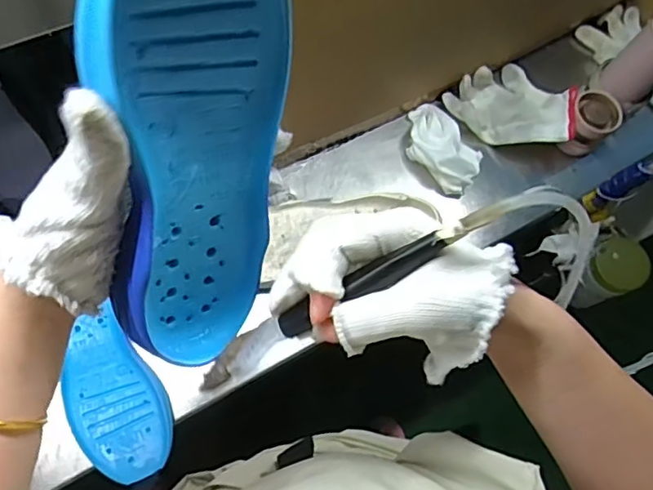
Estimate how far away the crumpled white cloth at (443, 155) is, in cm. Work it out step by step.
Opposite edges: (407, 115), (473, 179)
Physical size across the line of sight ≈ 12.1 cm
Size in pixels = √((473 − 407)² + (179 − 115)²) = 92 px
Focal length ≈ 570 px
Depth = focal length × physical size / size in pixels = 570 × 12.1 / 92 = 75.0 cm
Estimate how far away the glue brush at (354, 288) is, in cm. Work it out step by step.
Opposite edges: (204, 375), (465, 225)
Physical size across the line of sight ≈ 16.0 cm
Size in pixels = √((465 − 204)² + (375 − 225)²) = 301 px
Depth = focal length × physical size / size in pixels = 570 × 16.0 / 301 = 30.3 cm
